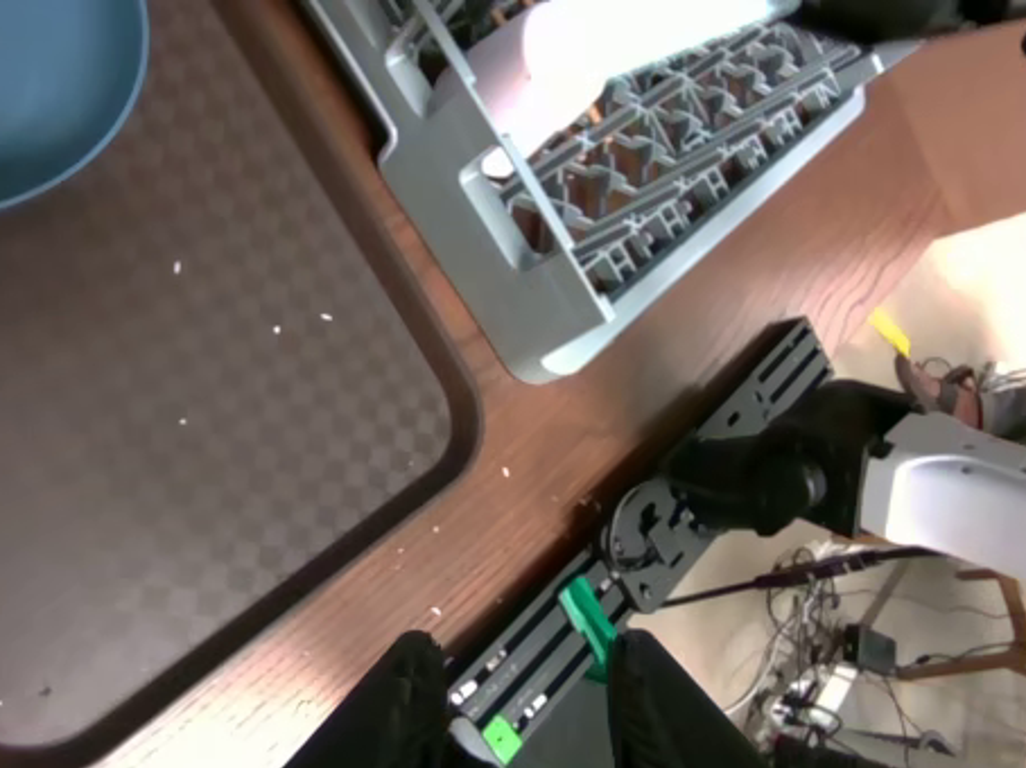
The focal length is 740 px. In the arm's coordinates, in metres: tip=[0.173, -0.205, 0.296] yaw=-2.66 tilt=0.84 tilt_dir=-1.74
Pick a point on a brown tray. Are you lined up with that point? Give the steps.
Brown tray: at (134, 403)
Where the gripper would land if lowered straight down: (153, 570)
Error right in the image ~ -0.016 m
Error up in the image ~ 0.078 m
Image right, in the arm's axes = (cos(yaw), sin(yaw)) = (cos(-2.66), sin(-2.66)) = (-0.886, -0.463)
Image up, in the arm's axes = (-sin(yaw), cos(yaw)) = (0.463, -0.886)
Move = error right * image right + error up * image up = -0.016 * (-0.886, -0.463) + 0.078 * (0.463, -0.886) = (0.050, -0.062) m
Goal = tip + move = (0.173, -0.205) + (0.050, -0.062) = (0.223, -0.267) m
Distance to move = sqrt(0.050**2 + (-0.062)**2) = 0.080 m
Lined up (within 0.02 m)? 0.080 >= 0.02, so no
